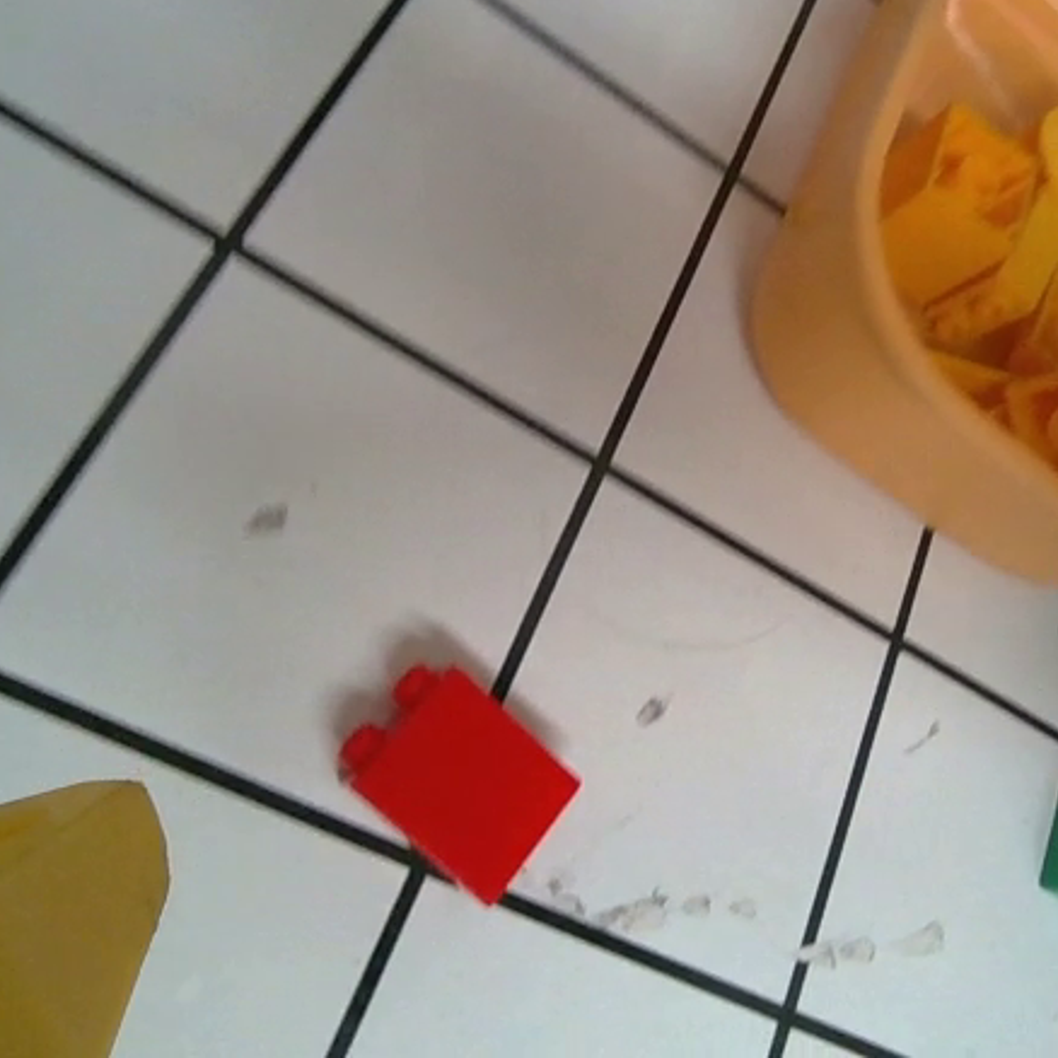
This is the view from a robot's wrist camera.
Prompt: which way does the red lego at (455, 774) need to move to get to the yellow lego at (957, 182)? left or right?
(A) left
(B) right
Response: B

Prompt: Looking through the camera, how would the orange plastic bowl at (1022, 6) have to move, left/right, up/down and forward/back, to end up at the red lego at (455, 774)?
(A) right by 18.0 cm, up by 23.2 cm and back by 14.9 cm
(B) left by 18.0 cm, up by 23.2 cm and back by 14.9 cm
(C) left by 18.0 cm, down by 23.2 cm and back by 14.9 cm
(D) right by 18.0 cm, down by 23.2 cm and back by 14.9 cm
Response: C

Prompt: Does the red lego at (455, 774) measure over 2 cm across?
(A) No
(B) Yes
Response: B

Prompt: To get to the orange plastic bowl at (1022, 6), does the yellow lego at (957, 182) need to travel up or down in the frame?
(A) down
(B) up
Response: B

